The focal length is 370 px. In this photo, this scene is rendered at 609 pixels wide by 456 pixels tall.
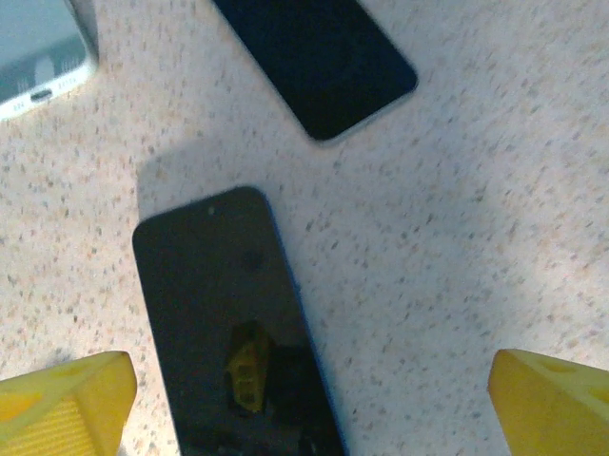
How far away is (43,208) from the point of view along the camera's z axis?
0.661 ft

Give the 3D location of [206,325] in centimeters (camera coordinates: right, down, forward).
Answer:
(-4.7, 4.4, 17.5)

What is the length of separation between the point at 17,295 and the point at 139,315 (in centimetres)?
6.7

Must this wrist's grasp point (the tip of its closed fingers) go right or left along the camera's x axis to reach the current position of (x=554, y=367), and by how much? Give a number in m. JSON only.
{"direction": "right", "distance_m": 0.051}

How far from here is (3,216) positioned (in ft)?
0.662

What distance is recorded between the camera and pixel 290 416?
0.543 ft

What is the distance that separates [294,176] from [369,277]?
0.066 metres

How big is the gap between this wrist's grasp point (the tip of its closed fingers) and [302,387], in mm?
83

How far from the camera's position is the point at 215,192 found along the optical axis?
0.649 feet

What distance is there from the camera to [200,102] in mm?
211

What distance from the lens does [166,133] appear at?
0.208 meters

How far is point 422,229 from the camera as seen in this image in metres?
0.187

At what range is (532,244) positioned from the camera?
182 millimetres

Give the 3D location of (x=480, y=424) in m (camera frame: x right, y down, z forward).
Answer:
(0.078, 0.087, 0.166)

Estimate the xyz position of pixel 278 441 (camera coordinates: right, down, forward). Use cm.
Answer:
(-1.2, 9.3, 16.4)

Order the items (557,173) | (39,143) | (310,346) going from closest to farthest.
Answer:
(310,346) → (557,173) → (39,143)

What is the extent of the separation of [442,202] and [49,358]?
0.212m

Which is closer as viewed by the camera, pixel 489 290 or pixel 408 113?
pixel 489 290

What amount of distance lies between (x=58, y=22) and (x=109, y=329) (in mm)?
192

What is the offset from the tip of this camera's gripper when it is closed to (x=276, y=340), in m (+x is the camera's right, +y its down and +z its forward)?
(-0.015, 0.016, 0.079)

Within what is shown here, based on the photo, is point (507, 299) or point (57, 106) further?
point (57, 106)

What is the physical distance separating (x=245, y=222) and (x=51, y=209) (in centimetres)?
11.0

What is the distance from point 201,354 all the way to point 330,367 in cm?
6.1

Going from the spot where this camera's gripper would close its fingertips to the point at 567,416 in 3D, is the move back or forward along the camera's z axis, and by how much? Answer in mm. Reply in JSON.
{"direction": "back", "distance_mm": 26}

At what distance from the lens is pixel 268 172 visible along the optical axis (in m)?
0.199

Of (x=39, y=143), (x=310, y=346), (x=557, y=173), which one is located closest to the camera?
(x=310, y=346)

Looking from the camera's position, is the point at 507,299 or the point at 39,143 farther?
the point at 39,143
